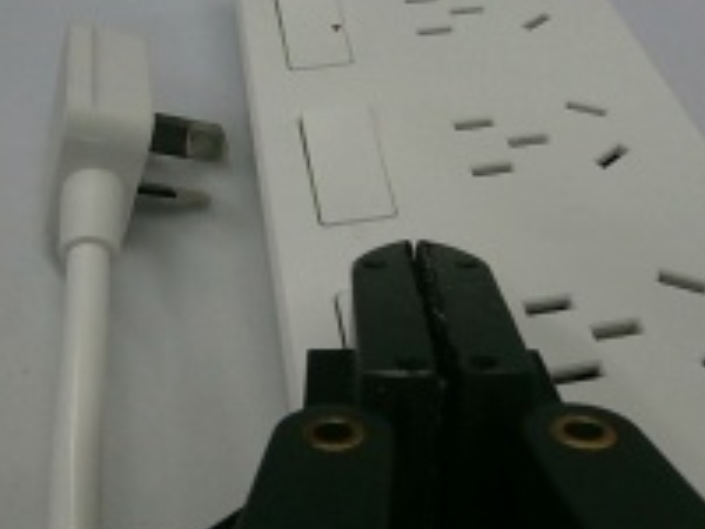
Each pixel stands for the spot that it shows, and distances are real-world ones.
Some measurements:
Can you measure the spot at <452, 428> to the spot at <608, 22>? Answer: 0.126 m
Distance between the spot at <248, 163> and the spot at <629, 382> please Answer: 0.100 m
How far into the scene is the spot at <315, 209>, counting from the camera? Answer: 0.136 m
